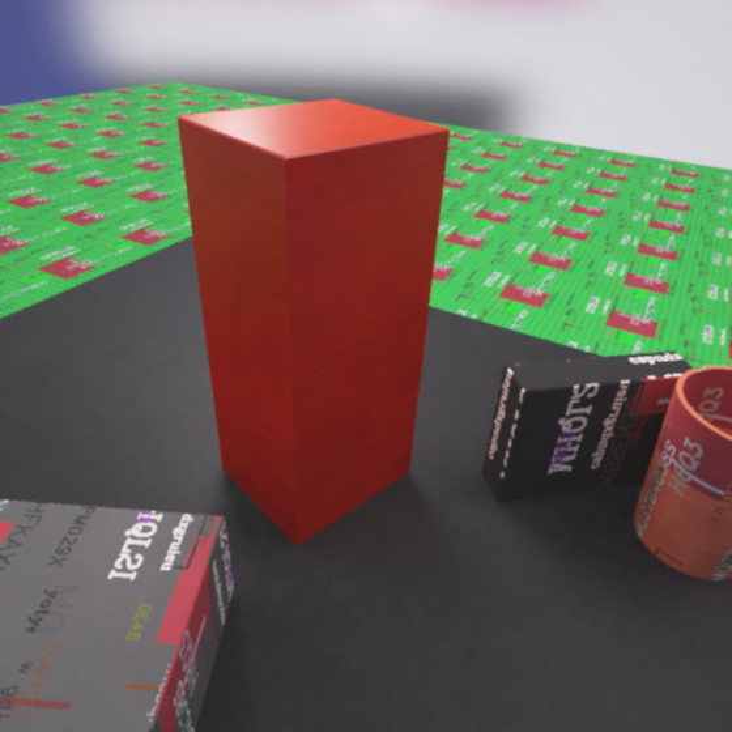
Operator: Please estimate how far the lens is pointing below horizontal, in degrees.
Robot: 34 deg.
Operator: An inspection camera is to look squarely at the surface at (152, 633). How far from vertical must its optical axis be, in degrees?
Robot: 0 deg.
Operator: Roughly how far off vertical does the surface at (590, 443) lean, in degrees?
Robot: 0 deg.
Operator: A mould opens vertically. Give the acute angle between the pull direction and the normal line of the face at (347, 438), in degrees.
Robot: 90 deg.
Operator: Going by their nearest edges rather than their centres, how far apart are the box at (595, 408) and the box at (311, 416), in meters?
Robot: 0.045 m.
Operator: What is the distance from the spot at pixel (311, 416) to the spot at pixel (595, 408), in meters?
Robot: 0.157 m.
